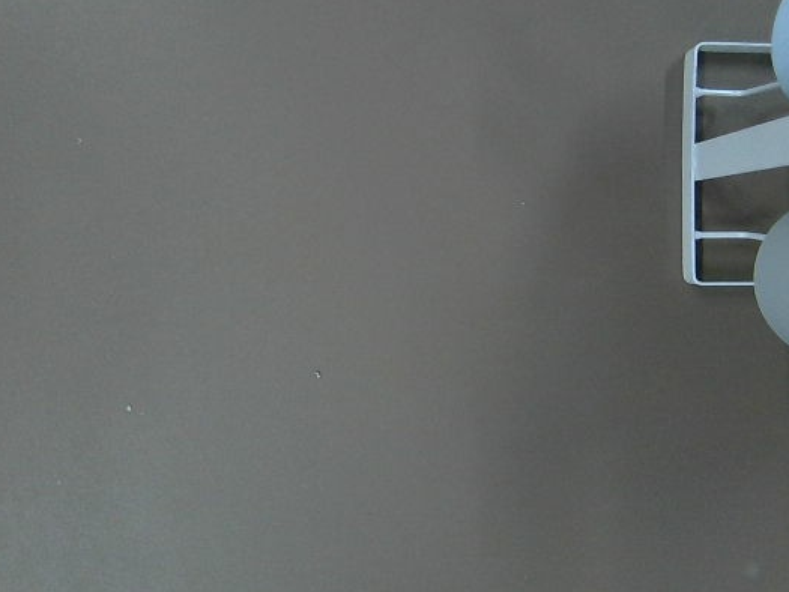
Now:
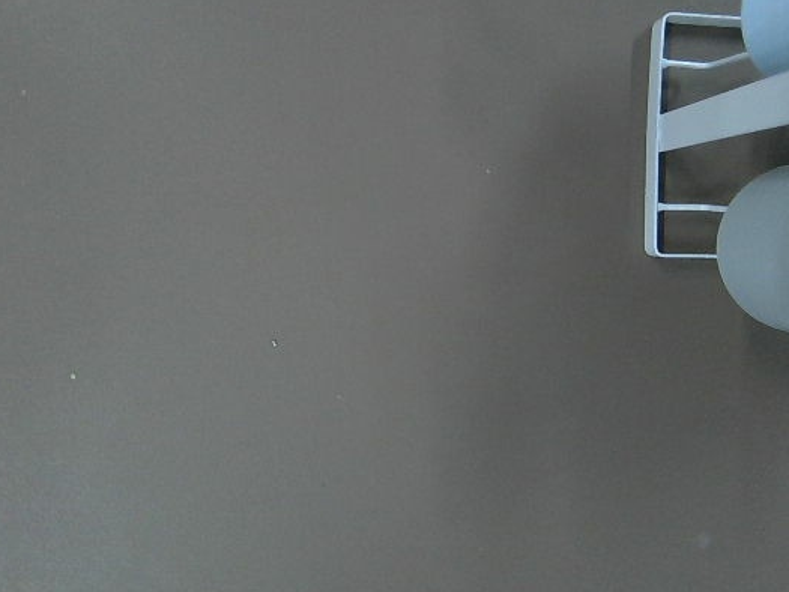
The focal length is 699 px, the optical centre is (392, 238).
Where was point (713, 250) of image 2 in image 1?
[750, 277]
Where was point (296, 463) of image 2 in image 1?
[342, 491]
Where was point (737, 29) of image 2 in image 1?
[769, 58]
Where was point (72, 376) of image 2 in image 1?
[128, 408]
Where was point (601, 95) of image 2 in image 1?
[635, 125]
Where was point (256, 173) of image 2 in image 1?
[297, 211]
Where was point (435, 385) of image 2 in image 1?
[475, 414]
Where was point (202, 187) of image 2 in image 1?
[246, 225]
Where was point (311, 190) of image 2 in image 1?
[351, 225]
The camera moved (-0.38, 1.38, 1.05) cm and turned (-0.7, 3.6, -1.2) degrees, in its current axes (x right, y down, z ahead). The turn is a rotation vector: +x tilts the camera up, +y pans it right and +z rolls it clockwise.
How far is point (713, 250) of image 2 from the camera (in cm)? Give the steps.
Match in image 1: (750, 277)
Lens distortion: small
Corrected for the turn = (750, 277) rotated by (0.7, -3.6, 1.2) degrees = (695, 274)
Shift in y = 274 - 250 = 24 px
Pixels from centre = 274 - 238 = 36 px
Depth = (focal length × move down - pixels from centre × move ahead) / shift = (699 × 1.38 - 36 × 1.05) / 24 = (964.62 - 37.8) / 24 = 926.82 / 24 = 38.6 cm
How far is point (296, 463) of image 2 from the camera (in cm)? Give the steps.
Match in image 1: (342, 491)
Lens distortion: small
Corrected for the turn = (342, 491) rotated by (0.7, -3.6, 1.2) degrees = (293, 481)
Shift in y = 481 - 463 = 18 px
Pixels from centre = 481 - 238 = 243 px
Depth = (focal length × move down - pixels from centre × move ahead) / shift = (699 × 1.38 - 243 × 1.05) / 18 = (964.62 - 255.15) / 18 = 709.47 / 18 = 39.4 cm
